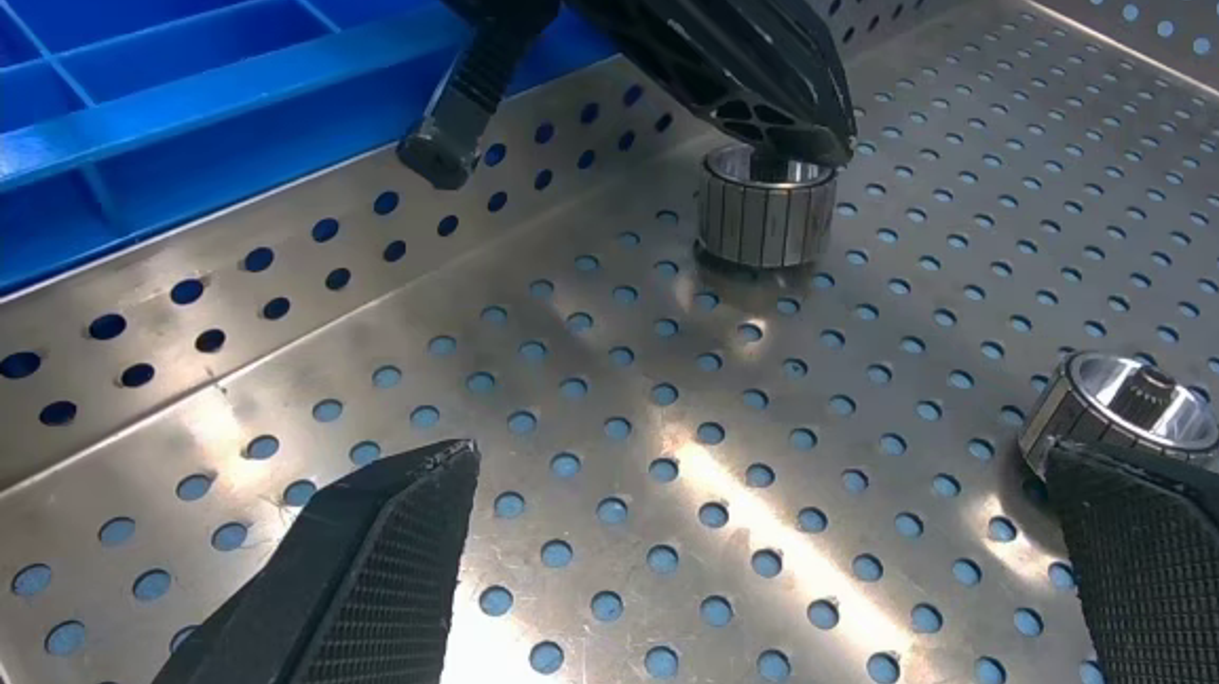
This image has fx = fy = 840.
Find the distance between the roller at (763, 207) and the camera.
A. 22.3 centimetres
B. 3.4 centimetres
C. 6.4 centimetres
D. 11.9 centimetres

A

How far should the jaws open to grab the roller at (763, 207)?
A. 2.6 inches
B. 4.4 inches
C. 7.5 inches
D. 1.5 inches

D

